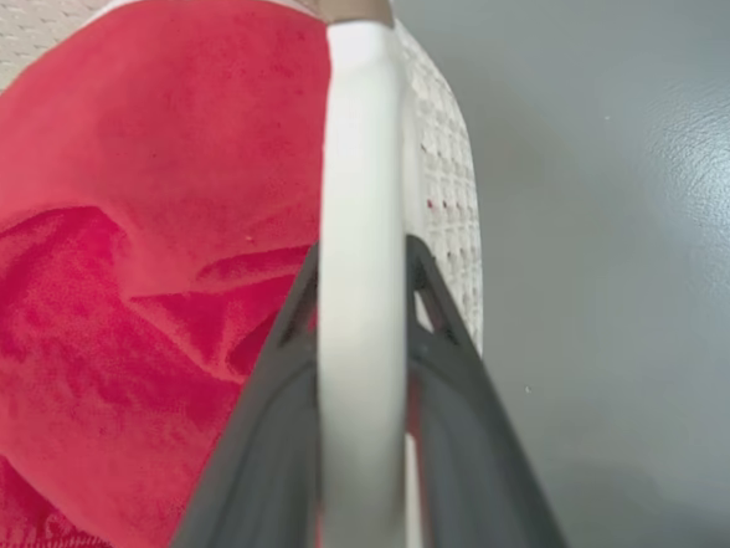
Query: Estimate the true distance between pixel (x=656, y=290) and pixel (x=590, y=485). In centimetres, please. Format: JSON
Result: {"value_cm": 13.7}
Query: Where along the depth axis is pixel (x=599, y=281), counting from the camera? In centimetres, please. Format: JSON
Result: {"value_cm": 39.6}
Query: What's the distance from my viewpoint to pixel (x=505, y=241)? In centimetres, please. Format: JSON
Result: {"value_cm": 41.4}
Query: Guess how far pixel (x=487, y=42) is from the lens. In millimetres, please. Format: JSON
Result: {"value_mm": 394}
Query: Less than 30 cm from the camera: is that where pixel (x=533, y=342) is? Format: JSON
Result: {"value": false}
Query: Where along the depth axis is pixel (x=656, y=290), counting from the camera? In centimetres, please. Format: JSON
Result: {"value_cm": 38.5}
